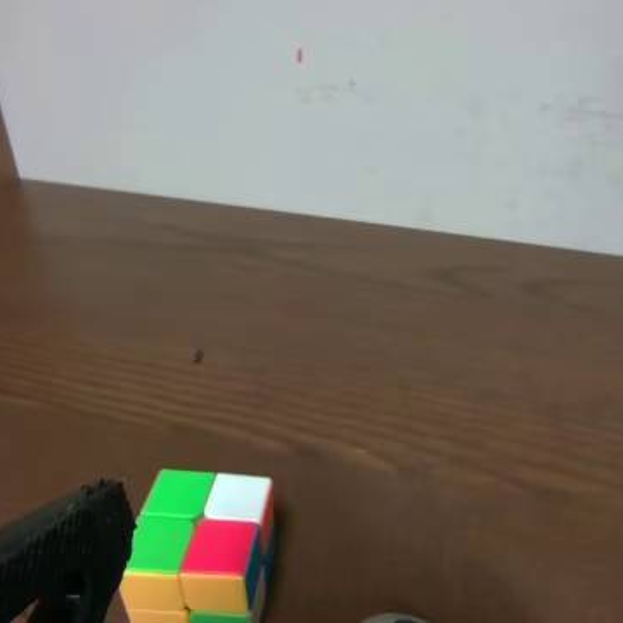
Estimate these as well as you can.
How far sideways must you move the gripper to be aligned with the coloured cube near x=199, y=545 in mm? A rough figure will do.
Left: 72 mm.
From the tips of the fingers, how far forward along the approach axis is the coloured cube near x=199, y=545 in mm? A rough figure will do.
84 mm.
